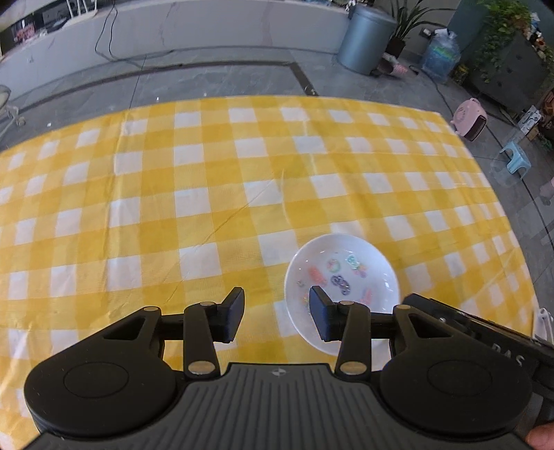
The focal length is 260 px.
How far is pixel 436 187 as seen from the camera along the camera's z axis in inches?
10.99

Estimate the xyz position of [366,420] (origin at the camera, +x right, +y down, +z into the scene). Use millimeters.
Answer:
(18, 39, 41)

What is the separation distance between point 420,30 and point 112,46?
2067 millimetres

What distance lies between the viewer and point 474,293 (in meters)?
0.219

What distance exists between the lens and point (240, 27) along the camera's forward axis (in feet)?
3.288

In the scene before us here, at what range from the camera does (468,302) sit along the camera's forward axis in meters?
0.213

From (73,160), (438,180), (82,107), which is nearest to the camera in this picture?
(73,160)

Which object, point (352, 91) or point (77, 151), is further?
point (352, 91)

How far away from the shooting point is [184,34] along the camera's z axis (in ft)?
3.109

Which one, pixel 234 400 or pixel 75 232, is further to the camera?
pixel 75 232

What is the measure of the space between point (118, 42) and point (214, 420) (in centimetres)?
147.8

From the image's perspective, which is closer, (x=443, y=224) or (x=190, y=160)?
(x=190, y=160)

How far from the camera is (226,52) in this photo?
1062 mm

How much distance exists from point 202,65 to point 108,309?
3.851 feet

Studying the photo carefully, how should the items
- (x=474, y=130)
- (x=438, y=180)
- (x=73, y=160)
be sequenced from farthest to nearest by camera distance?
1. (x=474, y=130)
2. (x=438, y=180)
3. (x=73, y=160)

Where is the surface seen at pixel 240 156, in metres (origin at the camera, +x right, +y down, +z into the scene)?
(-0.036, -0.071, 0.238)

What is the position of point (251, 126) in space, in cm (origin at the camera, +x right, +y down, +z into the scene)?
(-2.8, -11.2, 26.0)

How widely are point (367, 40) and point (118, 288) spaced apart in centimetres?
145.0

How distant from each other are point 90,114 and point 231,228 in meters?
1.000

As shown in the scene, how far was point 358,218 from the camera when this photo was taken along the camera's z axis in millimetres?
231

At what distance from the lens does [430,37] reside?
1.321 metres

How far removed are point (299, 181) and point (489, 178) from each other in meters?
1.398

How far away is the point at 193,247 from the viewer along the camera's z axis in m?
0.190
